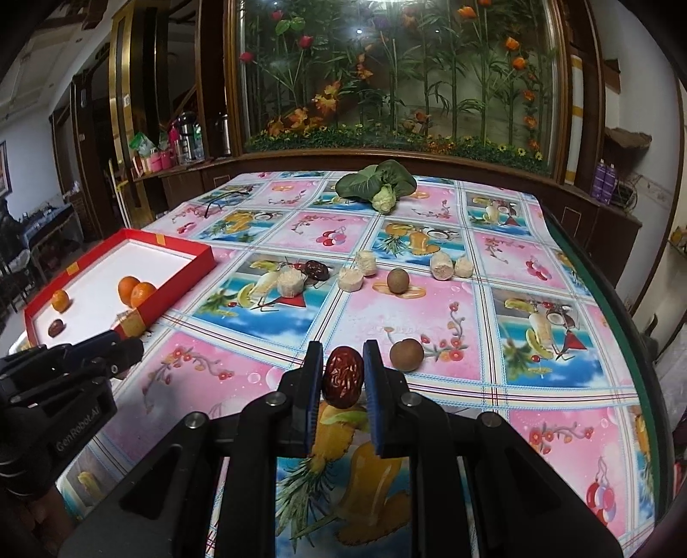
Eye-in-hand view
Query: hey which is further back, the leafy green vegetable at pixel (378, 183) or the spot at (294, 74)
Options: the spot at (294, 74) | the leafy green vegetable at pixel (378, 183)
Result: the spot at (294, 74)
Query: The brown round fruit at pixel (406, 354) — depth?
Options: 17.2 centimeters | 33.9 centimeters
Result: 17.2 centimeters
Query: Could you figure out which of the spot at (126, 171) and the spot at (279, 428) is farther away?
Options: the spot at (279, 428) | the spot at (126, 171)
Result: the spot at (126, 171)
Query: Camera-wise, the spot at (381, 339) or the spot at (182, 247), which is closer?
Options: the spot at (182, 247) | the spot at (381, 339)
Result: the spot at (381, 339)
